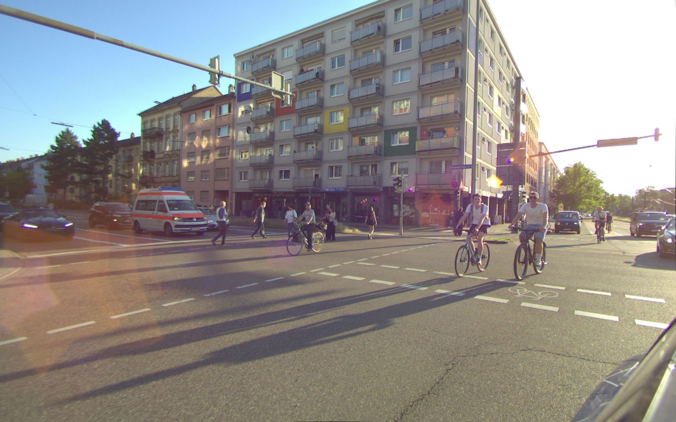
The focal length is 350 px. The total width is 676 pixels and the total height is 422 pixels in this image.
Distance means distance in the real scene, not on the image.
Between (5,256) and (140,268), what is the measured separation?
5398 millimetres

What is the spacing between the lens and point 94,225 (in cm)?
2324

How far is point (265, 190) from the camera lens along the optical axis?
43.0 metres

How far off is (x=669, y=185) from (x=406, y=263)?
254 feet

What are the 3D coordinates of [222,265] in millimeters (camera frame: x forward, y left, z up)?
(8910, 2822, -1441)

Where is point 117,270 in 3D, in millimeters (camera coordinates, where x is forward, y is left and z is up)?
(8379, 5183, -1470)

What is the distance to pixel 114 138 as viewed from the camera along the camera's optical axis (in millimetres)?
61653

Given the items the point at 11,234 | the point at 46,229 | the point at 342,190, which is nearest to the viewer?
the point at 46,229

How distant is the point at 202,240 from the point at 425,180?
807 inches

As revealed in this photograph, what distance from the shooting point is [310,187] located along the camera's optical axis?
125 ft

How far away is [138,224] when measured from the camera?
19.3 m

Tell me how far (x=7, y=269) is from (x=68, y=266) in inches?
49.9

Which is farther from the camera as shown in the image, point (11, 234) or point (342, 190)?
point (342, 190)

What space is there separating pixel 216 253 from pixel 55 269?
158 inches

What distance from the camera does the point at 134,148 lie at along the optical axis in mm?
63766

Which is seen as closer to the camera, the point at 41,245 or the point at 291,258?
the point at 291,258

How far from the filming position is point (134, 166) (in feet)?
209

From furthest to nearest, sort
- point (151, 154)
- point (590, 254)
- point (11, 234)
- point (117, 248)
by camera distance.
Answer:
point (151, 154) > point (11, 234) > point (117, 248) > point (590, 254)

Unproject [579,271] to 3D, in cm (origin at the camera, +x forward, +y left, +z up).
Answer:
(821, -578, -146)

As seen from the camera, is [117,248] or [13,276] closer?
[13,276]

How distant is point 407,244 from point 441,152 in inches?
731

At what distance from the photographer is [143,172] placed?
205 ft

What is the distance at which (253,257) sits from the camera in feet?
34.3
